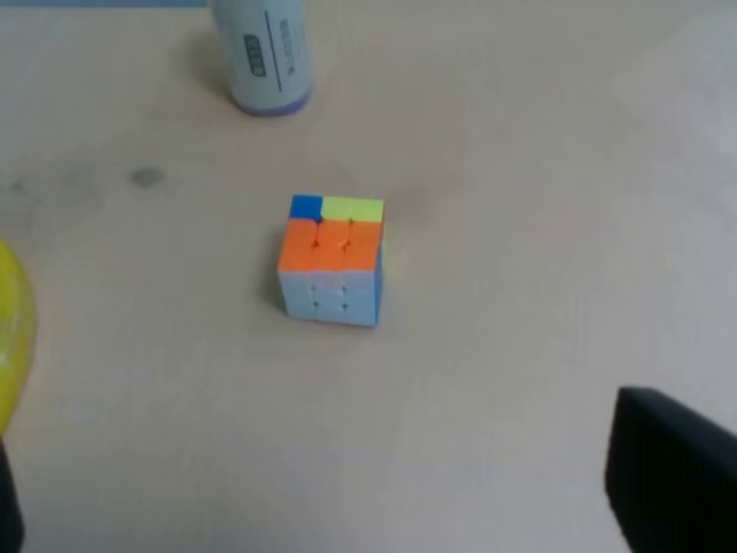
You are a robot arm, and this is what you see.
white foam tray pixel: no white foam tray in this image
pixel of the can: (267, 59)
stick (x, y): stick not found
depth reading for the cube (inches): 15.3
